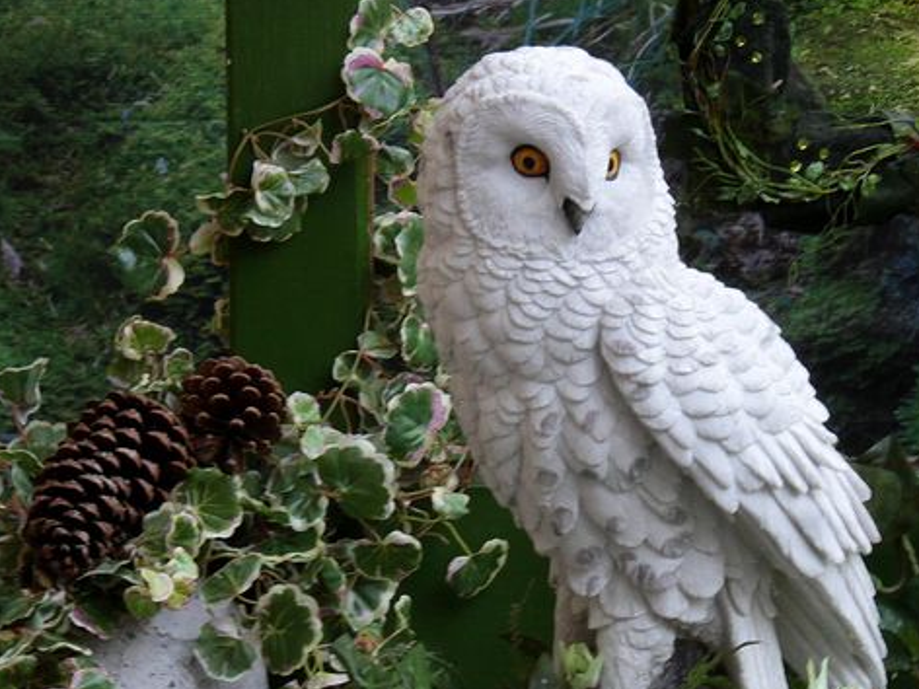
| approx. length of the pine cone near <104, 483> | 12 cm |
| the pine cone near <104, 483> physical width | 6 cm |
